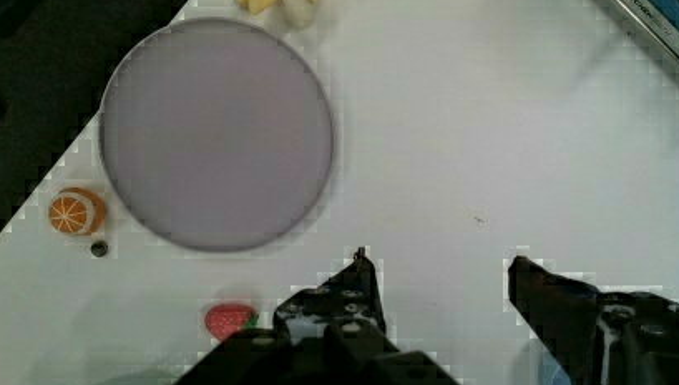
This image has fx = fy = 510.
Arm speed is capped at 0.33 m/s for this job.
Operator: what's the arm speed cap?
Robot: 0.33 m/s
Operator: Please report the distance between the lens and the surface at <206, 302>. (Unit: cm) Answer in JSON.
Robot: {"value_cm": 50.8}
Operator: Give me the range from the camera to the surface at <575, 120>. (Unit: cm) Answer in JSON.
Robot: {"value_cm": 51.9}
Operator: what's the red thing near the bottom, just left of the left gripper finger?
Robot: a strawberry, looks like a toy
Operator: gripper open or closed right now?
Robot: open
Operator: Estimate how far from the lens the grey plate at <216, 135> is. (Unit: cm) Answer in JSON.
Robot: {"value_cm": 48.1}
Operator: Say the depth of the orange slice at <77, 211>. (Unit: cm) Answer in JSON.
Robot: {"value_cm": 48.6}
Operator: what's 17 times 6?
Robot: 102
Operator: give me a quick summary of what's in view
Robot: A black gripper is over a white surface with a round greyish-purple plate, a toy strawberry, a cut orange piece and a few items cut off at the edges.
